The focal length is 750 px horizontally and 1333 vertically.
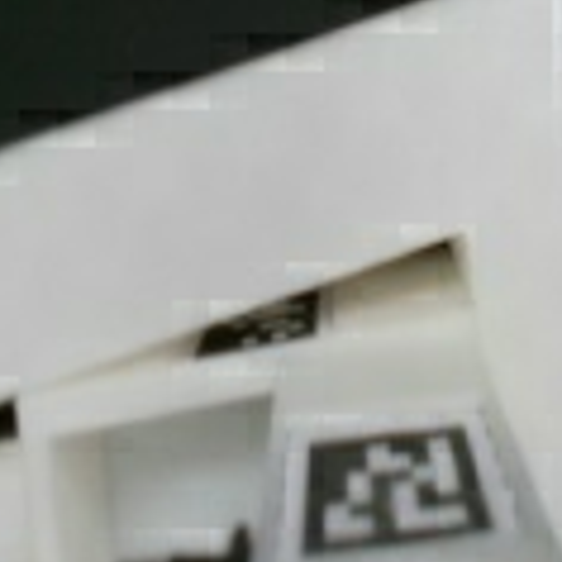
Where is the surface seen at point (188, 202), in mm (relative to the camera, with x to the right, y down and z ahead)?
(-14, -7, 116)

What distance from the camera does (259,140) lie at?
114 mm

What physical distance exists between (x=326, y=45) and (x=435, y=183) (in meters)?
0.020

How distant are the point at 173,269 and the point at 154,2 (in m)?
0.037

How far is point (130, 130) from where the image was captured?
11.6 cm

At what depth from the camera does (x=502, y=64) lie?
0.362ft

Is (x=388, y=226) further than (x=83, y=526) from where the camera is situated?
No

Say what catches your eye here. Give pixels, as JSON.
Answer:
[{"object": "tagged block", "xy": [411, 488]}]

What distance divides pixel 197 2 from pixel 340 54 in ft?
0.126

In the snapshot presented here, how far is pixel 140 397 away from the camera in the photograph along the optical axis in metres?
0.120

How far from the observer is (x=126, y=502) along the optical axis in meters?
0.149

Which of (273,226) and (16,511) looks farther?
(16,511)

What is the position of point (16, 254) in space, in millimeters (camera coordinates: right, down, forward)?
(-40, -2, 120)

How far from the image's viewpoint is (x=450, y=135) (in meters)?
0.112

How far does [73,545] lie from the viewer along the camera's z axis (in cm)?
13.1

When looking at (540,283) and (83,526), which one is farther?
(83,526)

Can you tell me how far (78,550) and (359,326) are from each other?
0.054 meters

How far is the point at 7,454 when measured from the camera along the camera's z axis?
13.9 centimetres
